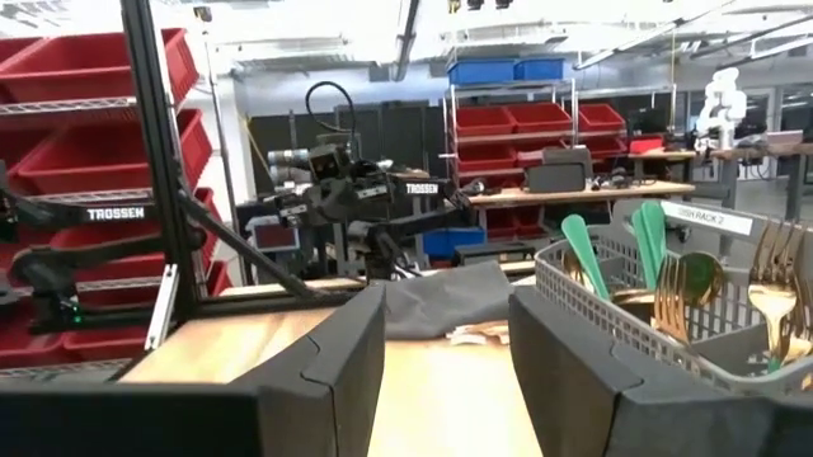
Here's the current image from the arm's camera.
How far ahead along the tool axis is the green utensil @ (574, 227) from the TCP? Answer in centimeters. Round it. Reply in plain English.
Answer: Looks like 29 centimeters.
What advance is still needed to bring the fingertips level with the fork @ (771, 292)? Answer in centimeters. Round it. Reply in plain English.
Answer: About 15 centimeters, forward only.
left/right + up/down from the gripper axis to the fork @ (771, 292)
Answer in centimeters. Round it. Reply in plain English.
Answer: The in-plane displacement from the gripper axis to the fork @ (771, 292) amounts to 24 centimeters to the right and 8 centimeters down.
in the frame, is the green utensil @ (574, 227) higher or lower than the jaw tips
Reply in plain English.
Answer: In the frame, the green utensil @ (574, 227) appears higher than the jaw tips.
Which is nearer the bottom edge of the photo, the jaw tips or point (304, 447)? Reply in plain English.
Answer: Point (304, 447) is closer to the bottom edge than the jaw tips.
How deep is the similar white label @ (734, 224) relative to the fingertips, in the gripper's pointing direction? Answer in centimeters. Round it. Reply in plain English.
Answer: Estimated 21 centimeters.
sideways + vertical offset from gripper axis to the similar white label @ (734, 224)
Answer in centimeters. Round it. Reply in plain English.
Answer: Go 25 centimeters to the right and 5 centimeters down.
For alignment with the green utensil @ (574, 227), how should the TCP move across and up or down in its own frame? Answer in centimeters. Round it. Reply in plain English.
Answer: Aligning the claw with the green utensil @ (574, 227) in gripper coordinates takes 16 centimeters to the right and 9 centimeters down.
